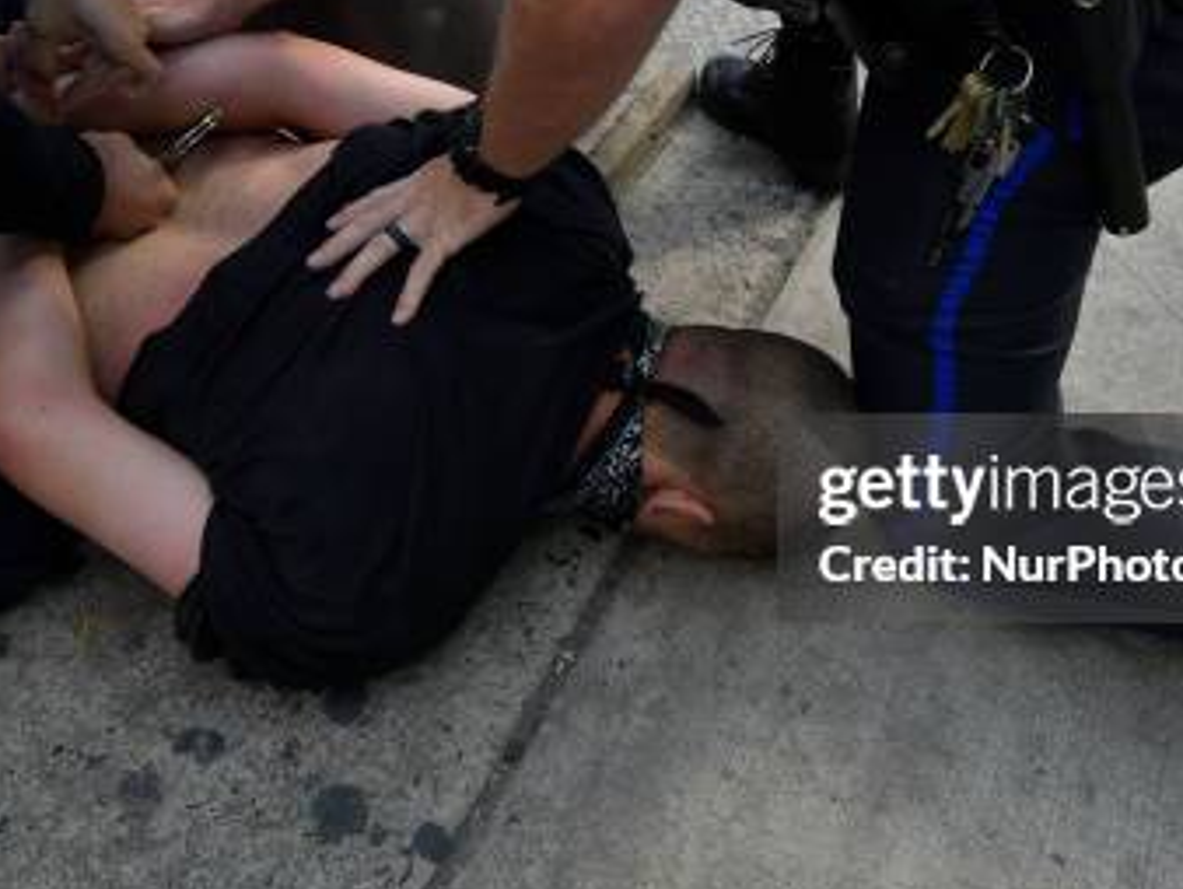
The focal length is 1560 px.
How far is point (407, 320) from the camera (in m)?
1.092
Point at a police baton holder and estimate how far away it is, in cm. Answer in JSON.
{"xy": [1100, 43], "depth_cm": 96.7}
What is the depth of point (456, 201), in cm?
110.5
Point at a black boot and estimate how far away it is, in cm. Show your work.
Location: (789, 103)
Endpoints: (715, 57), (852, 141)
Size in pixels = √((852 - 715)² + (141 - 57)²) = 161 px
True size ≈ 16.0 cm
Depth = focal length · true size / size in pixels = 1560 · 16.0 / 161 = 155.0 cm
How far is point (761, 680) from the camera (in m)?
1.129
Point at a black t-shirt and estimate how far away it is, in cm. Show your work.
Location: (383, 418)
Endpoints: (208, 649), (572, 159)
Size in pixels = √((572 - 208)² + (649 - 159)²) = 610 px
True size ≈ 42.5 cm
Depth = focal length · true size / size in pixels = 1560 · 42.5 / 610 = 108.7 cm
